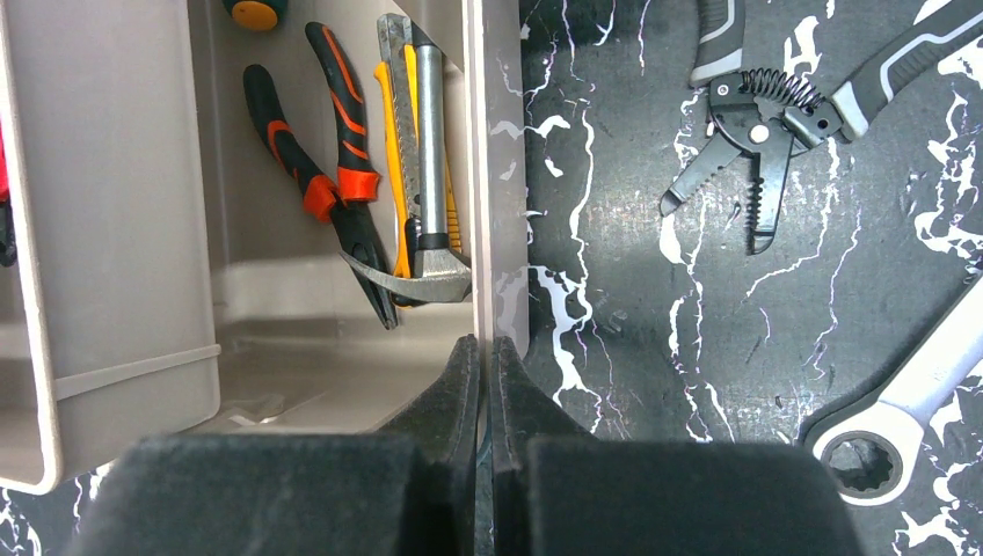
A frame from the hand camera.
Does reaching the silver ratchet wrench located at (886, 419) mean moving the hand left or right?
In the photo, the silver ratchet wrench located at (886, 419) is found to the right of the gripper.
please estimate depth for the silver ratchet wrench located at (886, 419)
Use mm. No need to be exact.
The range from the camera to the silver ratchet wrench located at (886, 419) is 200 mm.
